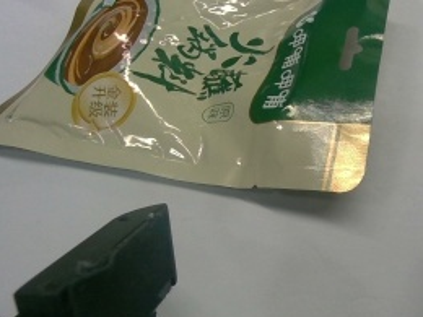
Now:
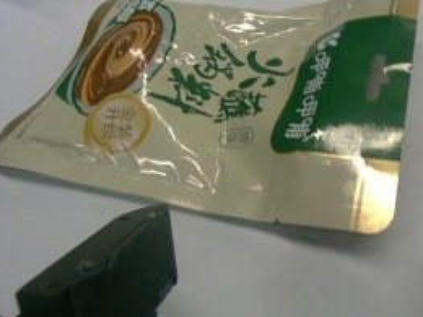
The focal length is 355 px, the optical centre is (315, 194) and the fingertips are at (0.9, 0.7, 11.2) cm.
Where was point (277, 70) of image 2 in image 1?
[258, 49]
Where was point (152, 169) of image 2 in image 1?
[137, 144]
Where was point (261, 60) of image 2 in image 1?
[242, 41]
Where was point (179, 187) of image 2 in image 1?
[164, 160]
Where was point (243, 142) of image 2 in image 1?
[224, 116]
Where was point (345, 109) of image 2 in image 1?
[319, 79]
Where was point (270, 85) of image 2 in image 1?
[251, 63]
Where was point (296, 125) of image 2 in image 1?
[274, 97]
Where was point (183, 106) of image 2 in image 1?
[167, 84]
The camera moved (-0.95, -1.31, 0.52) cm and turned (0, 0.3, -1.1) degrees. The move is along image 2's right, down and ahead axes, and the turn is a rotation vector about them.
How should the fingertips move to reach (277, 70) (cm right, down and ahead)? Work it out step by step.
Match in image 1: (258, 49)
Lens distortion: small
With the camera's turn undone = (258, 49) rotated by (0, -0.3, 1.1) degrees = (259, 48)
Shift in y = 48 - 70 = -22 px
Pixels from centre = 48 - 194 = -146 px
Depth = (focal length * move down - pixels from centre * move ahead) / shift = (355 * (-1.31) - (-146) * 0.52) / (-22) = (-465.05 - (-75.92)) / (-22) = -389.13 / (-22) = 17.7 cm
Right of the camera = (x - centre x) * depth / focal length = (277 - 315) * 17.7 / 355 = -1.9 cm
Down from the camera = (y - centre y) * depth / focal length = (70 - 194) * 17.7 / 355 = -6.2 cm
Offset = (right, down, depth) - fingertips = (-1.9, -6.2, 17.7) - (0.9, 0.7, 11.2) = (-2.8, -6.9, 6.5) cm
Between the fingers? no
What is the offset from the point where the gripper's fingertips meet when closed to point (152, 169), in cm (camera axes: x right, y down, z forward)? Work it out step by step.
Match in image 1: (137, 144)
Lens distortion: small
With the camera's turn undone = (137, 144) rotated by (0, -0.3, 1.1) degrees = (136, 140)
Shift in y = 140 - 169 = -29 px
Pixels from centre = 140 - 194 = -54 px
Depth = (focal length * move down - pixels from centre * move ahead) / shift = (355 * (-1.31) - (-54) * 0.52) / (-29) = (-465.05 - (-28.08)) / (-29) = -436.97 / (-29) = 15.1 cm
Right of the camera = (x - centre x) * depth / focal length = (152 - 315) * 15.1 / 355 = -6.9 cm
Down from the camera = (y - centre y) * depth / focal length = (169 - 194) * 15.1 / 355 = -1.1 cm
Offset = (right, down, depth) - fingertips = (-6.9, -1.1, 15.1) - (0.9, 0.7, 11.2) = (-7.8, -1.8, 3.9) cm
Between the fingers? no
